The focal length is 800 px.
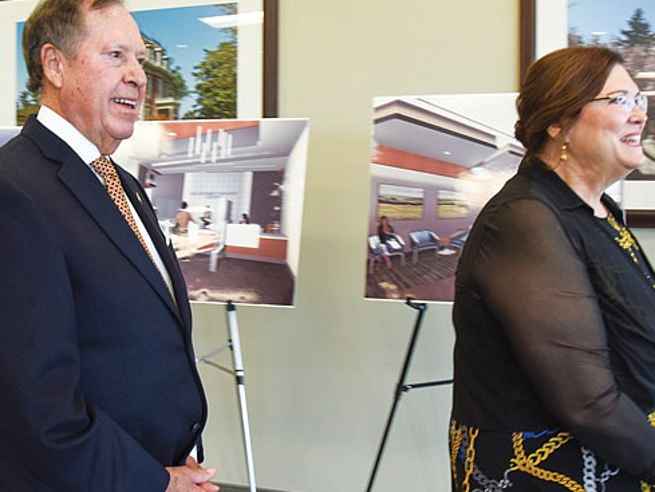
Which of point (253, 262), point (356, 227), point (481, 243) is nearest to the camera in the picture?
point (481, 243)

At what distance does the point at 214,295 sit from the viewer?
2.94 metres

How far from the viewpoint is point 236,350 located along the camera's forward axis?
2.92m

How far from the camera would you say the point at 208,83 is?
3.61m

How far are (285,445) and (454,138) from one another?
1641 millimetres

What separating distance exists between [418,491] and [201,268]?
1365 millimetres

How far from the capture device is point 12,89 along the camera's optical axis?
3936 mm

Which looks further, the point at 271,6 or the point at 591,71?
the point at 271,6

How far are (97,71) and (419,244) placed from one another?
65.0 inches

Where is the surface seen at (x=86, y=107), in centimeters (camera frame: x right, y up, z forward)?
(-42, 24, 136)

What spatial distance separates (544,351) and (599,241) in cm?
25

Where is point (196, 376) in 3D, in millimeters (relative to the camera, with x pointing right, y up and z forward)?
(-231, -228, 1405)

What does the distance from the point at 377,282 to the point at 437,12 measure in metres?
1.24

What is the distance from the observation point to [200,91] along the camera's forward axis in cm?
362

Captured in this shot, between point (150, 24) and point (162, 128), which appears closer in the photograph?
point (162, 128)

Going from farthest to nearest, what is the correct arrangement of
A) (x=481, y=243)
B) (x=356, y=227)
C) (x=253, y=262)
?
(x=356, y=227) → (x=253, y=262) → (x=481, y=243)

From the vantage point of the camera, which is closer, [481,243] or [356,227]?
[481,243]

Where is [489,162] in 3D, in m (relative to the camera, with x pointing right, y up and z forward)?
(0.55, 0.29, 2.77)

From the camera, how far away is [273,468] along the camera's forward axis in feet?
11.9

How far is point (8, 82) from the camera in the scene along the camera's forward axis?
3938mm

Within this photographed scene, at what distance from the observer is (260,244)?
2925 millimetres

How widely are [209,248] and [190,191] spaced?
241mm

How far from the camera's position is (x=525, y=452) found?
4.59 ft
